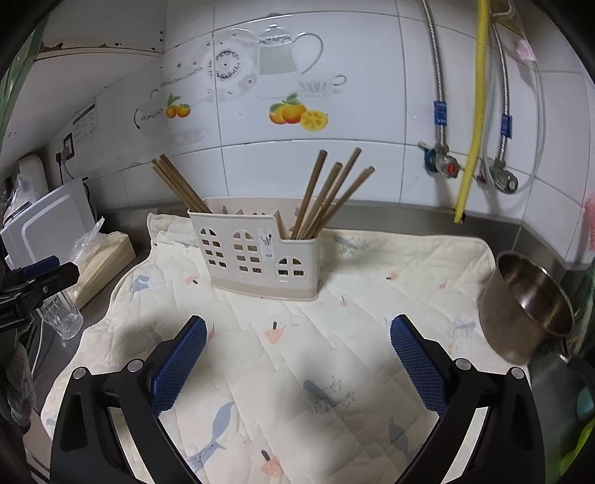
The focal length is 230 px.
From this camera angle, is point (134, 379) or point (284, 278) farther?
point (284, 278)

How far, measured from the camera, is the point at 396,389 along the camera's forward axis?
0.209 meters

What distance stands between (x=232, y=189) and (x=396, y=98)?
0.346 m

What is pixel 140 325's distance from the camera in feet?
0.981

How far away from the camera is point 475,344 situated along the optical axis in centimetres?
23.3

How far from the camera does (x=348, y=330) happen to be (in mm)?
293

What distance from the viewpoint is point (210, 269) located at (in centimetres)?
36.7

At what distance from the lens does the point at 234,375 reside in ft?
0.788

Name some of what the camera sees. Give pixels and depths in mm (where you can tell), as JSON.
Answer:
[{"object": "patterned quilted cloth", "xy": [298, 372], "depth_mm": 244}, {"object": "cream plastic utensil holder", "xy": [257, 257], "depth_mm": 318}, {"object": "steel pot", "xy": [528, 305]}, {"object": "clear glass", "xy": [63, 313]}]

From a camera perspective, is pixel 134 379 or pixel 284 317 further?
pixel 284 317

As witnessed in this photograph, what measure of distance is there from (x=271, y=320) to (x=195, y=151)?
351 millimetres

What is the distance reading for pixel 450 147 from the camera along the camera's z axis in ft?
0.995

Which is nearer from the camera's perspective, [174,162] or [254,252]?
[254,252]

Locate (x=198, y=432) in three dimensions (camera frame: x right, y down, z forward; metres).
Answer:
(-0.107, 0.193, 0.172)

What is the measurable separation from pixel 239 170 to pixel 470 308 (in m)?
0.482

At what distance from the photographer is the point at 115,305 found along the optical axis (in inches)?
12.86

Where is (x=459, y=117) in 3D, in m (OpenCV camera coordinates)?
(0.279, -0.232, 0.266)

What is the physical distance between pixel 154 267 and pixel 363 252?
0.424 metres
